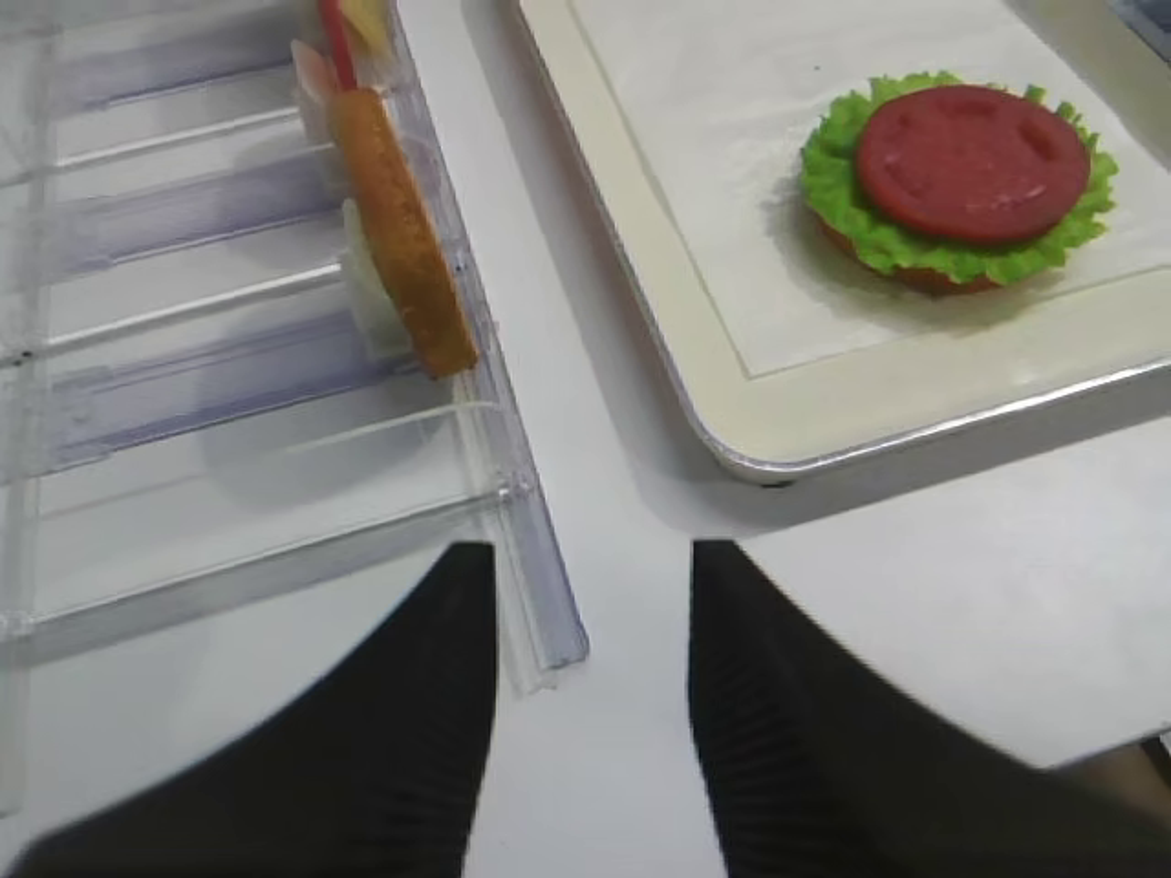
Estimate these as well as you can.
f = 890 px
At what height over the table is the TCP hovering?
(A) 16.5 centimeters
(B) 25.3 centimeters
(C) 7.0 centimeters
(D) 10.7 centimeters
(A)
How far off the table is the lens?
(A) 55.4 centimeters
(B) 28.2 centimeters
(B)
